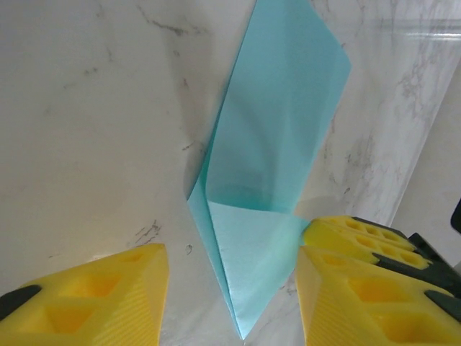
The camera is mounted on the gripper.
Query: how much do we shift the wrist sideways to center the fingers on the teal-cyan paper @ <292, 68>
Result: Right: 28 mm
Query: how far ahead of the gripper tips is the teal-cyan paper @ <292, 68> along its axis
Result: Around 78 mm
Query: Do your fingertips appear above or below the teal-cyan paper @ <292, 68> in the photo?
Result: Below
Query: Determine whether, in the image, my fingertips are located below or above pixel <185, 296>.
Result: Above
